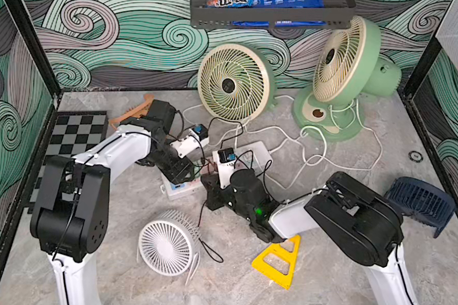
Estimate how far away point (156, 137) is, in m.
0.737
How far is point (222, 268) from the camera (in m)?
0.865
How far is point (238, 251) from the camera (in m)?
0.892
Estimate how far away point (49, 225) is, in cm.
52.8
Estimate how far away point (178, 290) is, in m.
0.832
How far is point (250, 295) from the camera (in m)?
0.825
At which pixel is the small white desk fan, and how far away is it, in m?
(166, 244), 0.799 m
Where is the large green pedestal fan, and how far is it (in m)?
(350, 68), 0.876 m
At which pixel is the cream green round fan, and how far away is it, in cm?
(236, 83), 105.2 cm
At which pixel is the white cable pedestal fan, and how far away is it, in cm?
(330, 111), 110.4 cm
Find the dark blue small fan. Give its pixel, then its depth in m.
(429, 205), 0.830 m
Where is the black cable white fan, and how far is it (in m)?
(169, 245), 0.797 m
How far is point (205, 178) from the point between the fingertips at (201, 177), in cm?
2.7
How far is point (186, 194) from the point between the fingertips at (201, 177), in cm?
6.1
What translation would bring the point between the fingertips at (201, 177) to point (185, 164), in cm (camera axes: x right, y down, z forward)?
-3.5, -4.6, -11.4
